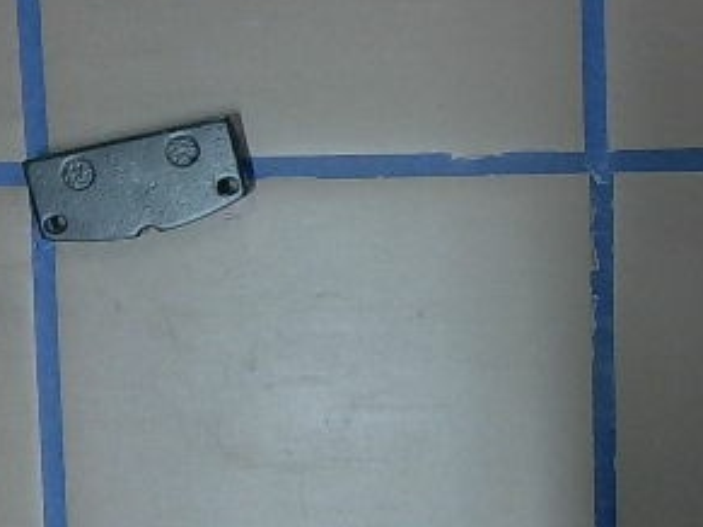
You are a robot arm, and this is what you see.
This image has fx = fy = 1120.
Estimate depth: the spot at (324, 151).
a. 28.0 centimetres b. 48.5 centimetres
b.
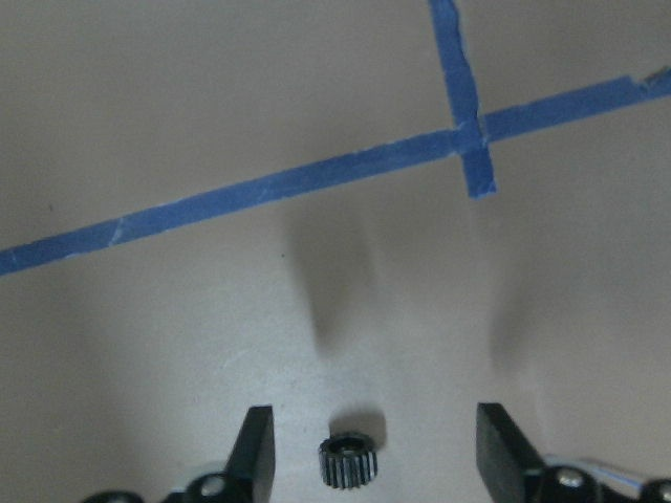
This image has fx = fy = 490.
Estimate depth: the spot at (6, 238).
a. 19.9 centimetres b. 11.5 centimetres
a.
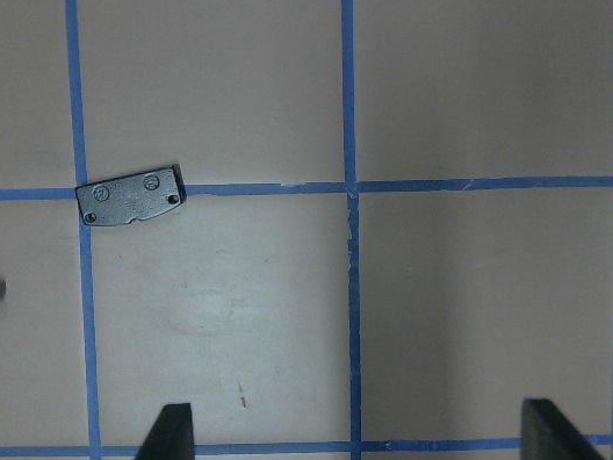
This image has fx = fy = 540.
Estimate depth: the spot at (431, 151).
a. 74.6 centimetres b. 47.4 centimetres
b.
